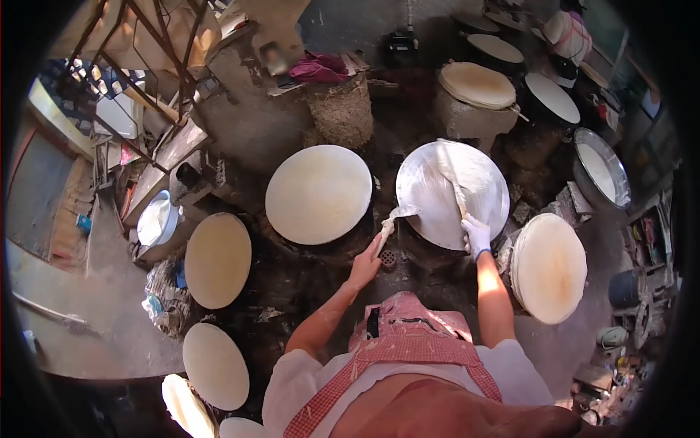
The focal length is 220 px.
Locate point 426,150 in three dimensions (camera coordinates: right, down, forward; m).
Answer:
(0.278, -0.244, 0.715)

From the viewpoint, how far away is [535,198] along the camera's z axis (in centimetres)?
117.7

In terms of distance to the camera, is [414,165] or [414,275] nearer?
[414,165]

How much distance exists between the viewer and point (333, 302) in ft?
1.588

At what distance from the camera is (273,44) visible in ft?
2.321

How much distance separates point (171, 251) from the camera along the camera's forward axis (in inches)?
46.46

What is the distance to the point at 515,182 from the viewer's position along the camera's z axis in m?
1.183

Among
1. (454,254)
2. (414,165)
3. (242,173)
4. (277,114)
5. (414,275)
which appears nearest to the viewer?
(454,254)

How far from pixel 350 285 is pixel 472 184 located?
1.662ft

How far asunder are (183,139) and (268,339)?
48.80 inches

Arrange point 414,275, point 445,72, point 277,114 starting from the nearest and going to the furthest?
1. point 445,72
2. point 277,114
3. point 414,275

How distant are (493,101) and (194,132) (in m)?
1.561

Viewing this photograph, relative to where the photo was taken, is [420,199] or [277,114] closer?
[420,199]

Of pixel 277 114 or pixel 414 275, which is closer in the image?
pixel 277 114

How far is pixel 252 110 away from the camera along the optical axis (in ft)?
3.200

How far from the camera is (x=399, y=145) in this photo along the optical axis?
165.5 centimetres

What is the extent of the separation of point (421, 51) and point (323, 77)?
1.237m

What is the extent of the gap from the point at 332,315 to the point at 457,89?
1032mm

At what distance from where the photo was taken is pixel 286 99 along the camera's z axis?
1012mm

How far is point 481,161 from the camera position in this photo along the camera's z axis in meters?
0.668

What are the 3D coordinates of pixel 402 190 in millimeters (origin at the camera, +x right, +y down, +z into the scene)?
(178, -99, 693)

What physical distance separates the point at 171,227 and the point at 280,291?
77.2 cm

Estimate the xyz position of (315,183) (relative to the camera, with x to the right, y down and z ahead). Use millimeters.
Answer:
(-110, -135, 779)
